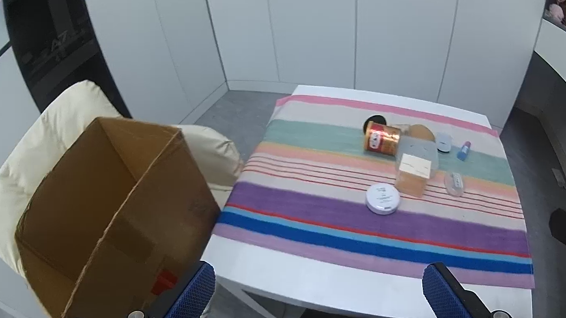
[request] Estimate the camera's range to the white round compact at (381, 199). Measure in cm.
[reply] 38.2 cm.
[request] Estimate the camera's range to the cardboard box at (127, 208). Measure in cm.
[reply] 20.9 cm.
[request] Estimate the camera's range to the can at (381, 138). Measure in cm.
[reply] 43.0 cm.
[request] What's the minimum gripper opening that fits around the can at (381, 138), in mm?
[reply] 62 mm.
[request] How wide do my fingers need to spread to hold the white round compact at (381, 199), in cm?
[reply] 5.7 cm.
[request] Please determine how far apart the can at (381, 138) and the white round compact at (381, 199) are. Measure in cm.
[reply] 11.8 cm.
